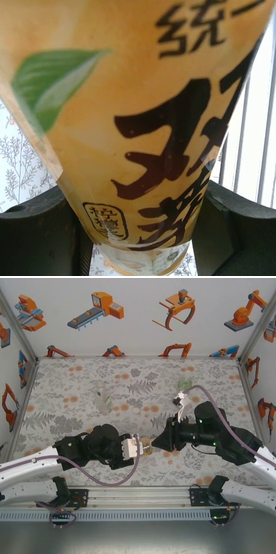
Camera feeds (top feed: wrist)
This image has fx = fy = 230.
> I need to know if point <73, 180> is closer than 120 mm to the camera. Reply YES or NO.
YES
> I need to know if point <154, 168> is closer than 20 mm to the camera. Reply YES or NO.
NO
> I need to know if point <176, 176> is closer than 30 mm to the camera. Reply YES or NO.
NO
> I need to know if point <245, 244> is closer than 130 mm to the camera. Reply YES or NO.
YES
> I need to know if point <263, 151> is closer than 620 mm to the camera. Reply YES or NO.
YES
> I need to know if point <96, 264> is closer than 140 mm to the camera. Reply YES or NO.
NO
